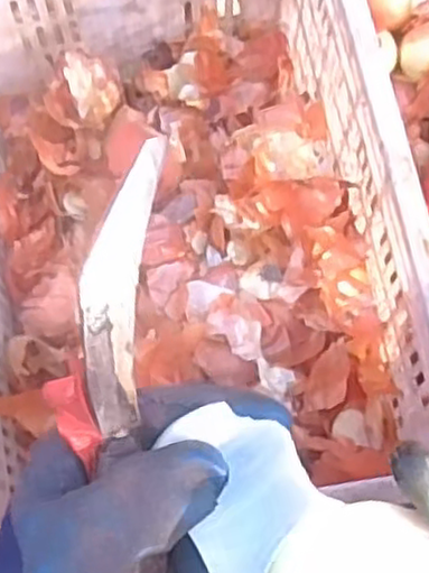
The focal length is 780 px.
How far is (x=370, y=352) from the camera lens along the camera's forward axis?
64.7 cm

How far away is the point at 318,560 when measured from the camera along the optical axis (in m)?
0.262

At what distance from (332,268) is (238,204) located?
10.3cm

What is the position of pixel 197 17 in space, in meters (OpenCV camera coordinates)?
(-0.018, -0.271, 0.812)

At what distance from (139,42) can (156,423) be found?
2.025 ft

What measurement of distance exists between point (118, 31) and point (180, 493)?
63.8 cm

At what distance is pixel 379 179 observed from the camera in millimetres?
611

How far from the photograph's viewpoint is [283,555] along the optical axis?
0.862 feet

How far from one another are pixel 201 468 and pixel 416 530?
0.077 meters

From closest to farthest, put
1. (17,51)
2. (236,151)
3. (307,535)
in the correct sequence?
1. (307,535)
2. (236,151)
3. (17,51)

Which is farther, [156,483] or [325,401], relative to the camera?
[325,401]

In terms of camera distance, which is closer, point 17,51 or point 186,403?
point 186,403

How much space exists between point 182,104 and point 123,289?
0.545 m

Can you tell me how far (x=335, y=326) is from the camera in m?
0.631

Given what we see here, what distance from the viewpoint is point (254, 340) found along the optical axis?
0.648 m

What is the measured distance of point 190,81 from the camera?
2.690 feet

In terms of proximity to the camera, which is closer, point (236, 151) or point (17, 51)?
point (236, 151)

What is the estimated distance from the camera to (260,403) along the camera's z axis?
0.995 ft

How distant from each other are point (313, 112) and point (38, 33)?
0.935 feet

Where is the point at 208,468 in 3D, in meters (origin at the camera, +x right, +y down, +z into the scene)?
(-0.002, 0.066, 0.281)

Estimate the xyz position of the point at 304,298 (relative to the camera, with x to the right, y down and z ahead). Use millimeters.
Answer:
(73, 11, 654)

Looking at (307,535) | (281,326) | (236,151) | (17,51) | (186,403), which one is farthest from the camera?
(17,51)

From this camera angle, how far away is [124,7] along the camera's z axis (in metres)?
0.783
